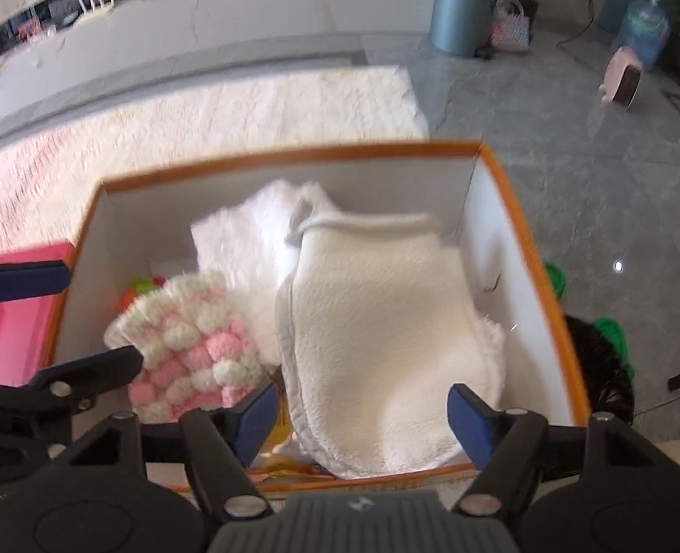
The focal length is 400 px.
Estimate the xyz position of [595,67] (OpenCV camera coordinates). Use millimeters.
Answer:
(1189, -1021, 1423)

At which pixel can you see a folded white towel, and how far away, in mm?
(248,240), 252 mm

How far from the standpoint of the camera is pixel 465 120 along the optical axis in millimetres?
1134

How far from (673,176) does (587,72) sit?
0.671 m

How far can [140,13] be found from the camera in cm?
122.3

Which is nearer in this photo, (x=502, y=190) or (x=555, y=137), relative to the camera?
(x=502, y=190)

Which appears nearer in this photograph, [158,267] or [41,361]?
[41,361]

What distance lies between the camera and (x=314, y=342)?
20.8 cm

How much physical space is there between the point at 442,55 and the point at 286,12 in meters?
0.647

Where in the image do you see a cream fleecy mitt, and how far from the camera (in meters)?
(381, 342), 0.218 meters

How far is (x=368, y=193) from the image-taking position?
0.296 metres

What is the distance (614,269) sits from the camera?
82.5cm

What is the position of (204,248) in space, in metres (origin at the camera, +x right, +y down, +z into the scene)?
(-0.092, -0.019, 0.260)

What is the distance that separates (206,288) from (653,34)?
2.343 meters

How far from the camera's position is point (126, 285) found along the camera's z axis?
288mm

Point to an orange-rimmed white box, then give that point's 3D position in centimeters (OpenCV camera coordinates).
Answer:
[286,157], at (-3.7, -8.2, 26.5)

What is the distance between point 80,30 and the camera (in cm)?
119.5

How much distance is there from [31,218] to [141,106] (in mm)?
231

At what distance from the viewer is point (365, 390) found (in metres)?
0.212

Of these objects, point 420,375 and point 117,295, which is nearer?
point 420,375
